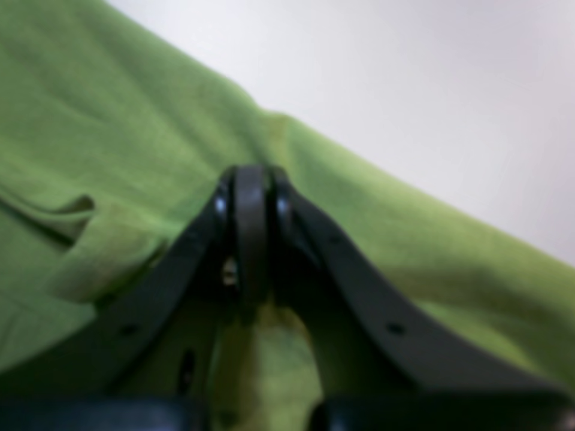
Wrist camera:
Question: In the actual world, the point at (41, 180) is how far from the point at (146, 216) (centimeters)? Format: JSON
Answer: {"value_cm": 3.7}

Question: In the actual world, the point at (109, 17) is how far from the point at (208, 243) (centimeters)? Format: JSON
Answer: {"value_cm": 8.7}

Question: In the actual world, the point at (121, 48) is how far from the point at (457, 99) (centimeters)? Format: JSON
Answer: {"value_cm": 11.6}

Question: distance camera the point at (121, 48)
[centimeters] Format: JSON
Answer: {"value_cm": 10.6}

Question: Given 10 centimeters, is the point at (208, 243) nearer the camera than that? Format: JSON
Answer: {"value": true}

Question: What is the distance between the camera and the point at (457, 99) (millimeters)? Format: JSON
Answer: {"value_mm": 118}

